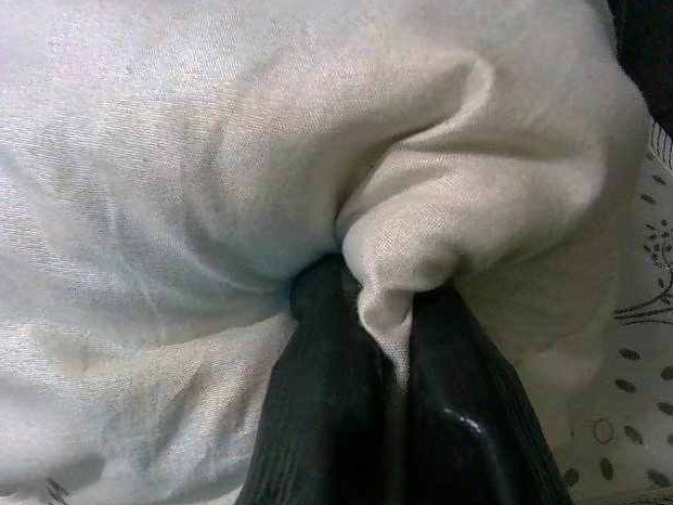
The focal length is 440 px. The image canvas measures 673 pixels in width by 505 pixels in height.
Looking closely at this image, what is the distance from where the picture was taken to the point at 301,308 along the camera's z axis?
0.07 metres

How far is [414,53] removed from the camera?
0.07 metres

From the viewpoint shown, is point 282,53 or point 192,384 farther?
point 192,384

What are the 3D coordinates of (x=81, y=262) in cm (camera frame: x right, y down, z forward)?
(-4.8, 0.2, 8.4)

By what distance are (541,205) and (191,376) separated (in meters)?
0.07

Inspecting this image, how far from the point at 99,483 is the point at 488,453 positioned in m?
0.09

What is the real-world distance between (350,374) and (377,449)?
1.2cm

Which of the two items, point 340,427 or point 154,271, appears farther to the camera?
point 154,271

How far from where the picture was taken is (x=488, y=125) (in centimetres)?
6.8

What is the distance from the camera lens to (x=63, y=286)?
0.09m

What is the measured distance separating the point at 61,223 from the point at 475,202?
7.1 cm

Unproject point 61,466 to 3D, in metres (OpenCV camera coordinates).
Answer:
(-0.063, 0.049, 0.102)

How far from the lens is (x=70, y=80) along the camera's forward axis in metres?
0.07

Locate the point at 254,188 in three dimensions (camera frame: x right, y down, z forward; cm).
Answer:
(-1.3, -1.0, 7.0)

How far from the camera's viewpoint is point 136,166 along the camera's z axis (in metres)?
0.07

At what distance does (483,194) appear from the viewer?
67 millimetres

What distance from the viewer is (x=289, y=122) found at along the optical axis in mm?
67

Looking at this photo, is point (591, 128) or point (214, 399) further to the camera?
point (214, 399)

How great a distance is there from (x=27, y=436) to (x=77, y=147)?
0.227 feet

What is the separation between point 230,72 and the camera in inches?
2.66

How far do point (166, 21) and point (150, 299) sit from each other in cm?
5.1
